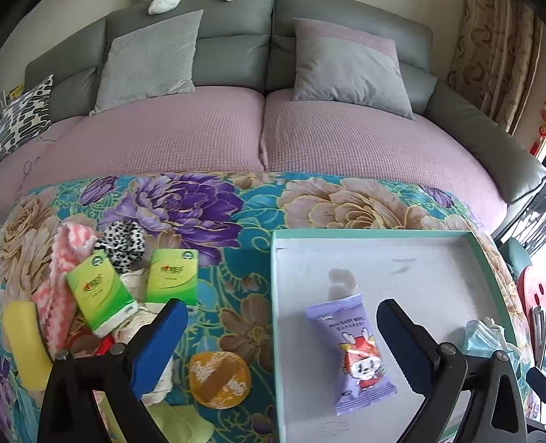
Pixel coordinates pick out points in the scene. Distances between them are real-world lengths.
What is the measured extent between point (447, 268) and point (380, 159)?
25.6 cm

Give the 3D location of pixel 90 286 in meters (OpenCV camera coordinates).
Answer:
(-0.148, 0.049, 0.133)

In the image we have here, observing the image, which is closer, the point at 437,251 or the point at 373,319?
the point at 373,319

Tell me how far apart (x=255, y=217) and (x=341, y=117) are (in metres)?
0.40

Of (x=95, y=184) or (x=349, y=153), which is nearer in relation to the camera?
(x=95, y=184)

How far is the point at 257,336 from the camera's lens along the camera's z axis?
0.18 meters

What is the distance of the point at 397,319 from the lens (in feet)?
0.27

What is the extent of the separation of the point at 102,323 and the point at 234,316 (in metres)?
0.12

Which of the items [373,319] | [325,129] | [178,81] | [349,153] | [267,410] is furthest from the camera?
[178,81]

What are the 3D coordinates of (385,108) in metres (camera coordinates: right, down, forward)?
(0.351, -0.364, 0.590)

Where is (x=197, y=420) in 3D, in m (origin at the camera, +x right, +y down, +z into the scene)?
(-0.060, 0.151, 0.116)

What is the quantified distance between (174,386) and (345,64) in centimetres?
80.0

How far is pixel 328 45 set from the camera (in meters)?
0.54

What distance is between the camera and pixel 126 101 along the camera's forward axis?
549 millimetres

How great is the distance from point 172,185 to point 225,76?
61.5 centimetres

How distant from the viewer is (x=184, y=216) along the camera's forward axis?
0.27 m

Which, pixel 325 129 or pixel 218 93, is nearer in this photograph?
pixel 325 129

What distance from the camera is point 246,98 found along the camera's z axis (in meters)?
0.62

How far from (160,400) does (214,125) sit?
0.47 meters

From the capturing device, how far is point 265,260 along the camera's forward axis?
0.767 ft

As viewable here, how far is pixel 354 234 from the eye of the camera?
0.753 feet

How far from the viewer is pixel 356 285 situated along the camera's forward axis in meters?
0.21

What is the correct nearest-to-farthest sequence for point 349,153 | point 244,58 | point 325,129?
point 349,153, point 325,129, point 244,58
